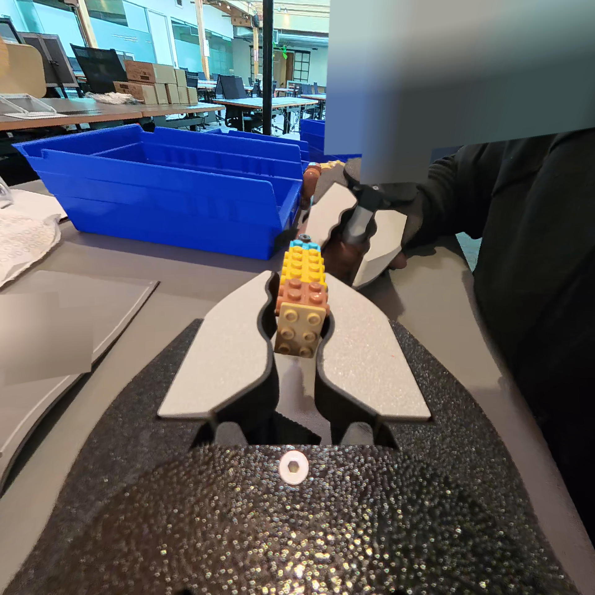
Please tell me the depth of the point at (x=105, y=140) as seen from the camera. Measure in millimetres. roughly 366 mm
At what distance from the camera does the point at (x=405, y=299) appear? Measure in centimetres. roughly 29.3 cm
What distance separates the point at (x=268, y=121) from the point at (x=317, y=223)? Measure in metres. roughly 1.466 m
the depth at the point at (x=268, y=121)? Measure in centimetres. roughly 134.2 cm
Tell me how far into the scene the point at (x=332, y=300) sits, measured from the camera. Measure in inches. roughly 4.1 in
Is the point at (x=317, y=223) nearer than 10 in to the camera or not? yes
